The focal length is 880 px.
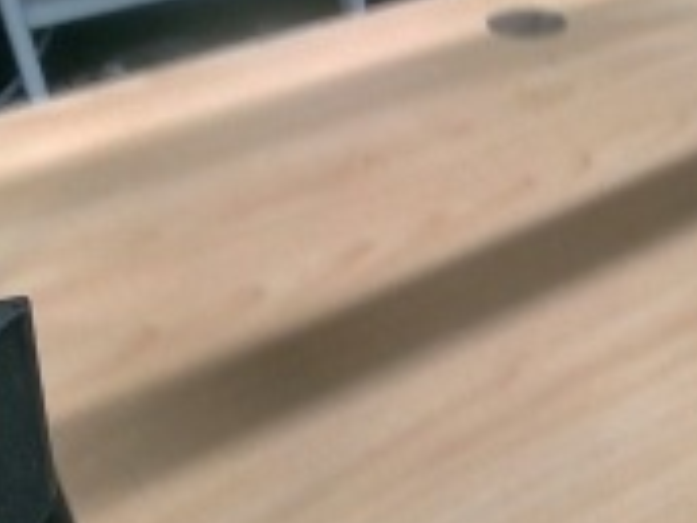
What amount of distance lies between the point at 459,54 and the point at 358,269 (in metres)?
0.214

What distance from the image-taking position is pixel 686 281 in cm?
31.6

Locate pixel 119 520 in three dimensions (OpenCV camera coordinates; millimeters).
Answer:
(-64, 73, 249)

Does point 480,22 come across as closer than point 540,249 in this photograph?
No

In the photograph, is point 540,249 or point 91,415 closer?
point 91,415

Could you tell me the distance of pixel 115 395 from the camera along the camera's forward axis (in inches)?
11.48

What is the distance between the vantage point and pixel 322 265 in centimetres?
34.3

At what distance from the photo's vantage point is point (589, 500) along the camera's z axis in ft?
0.787

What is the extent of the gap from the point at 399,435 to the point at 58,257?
171mm

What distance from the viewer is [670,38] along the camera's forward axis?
1.655ft

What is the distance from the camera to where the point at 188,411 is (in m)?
0.282

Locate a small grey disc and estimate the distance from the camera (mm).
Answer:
(528, 22), 539 mm

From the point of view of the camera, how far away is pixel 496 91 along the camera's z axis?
46.0cm

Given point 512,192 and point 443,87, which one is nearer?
point 512,192

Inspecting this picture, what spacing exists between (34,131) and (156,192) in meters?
0.102

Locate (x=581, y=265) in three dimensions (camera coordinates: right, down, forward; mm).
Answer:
(88, 2, 330)

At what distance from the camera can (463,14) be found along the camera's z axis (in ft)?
1.822

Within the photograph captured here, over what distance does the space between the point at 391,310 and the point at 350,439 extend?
6.4cm
